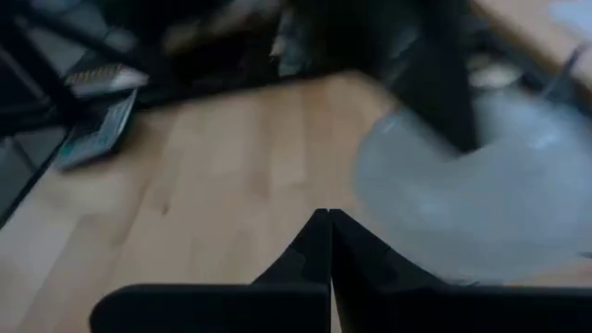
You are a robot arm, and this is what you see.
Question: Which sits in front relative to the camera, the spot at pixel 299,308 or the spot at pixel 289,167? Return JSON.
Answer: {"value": "spot at pixel 299,308"}

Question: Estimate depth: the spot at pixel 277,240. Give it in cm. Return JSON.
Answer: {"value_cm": 31.2}

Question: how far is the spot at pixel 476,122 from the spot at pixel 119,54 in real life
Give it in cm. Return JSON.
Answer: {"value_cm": 53.0}

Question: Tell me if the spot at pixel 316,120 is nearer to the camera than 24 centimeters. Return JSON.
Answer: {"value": false}

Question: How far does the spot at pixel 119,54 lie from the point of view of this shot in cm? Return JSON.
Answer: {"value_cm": 47.4}

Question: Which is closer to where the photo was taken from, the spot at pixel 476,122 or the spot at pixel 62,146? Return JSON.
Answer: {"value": "spot at pixel 476,122"}

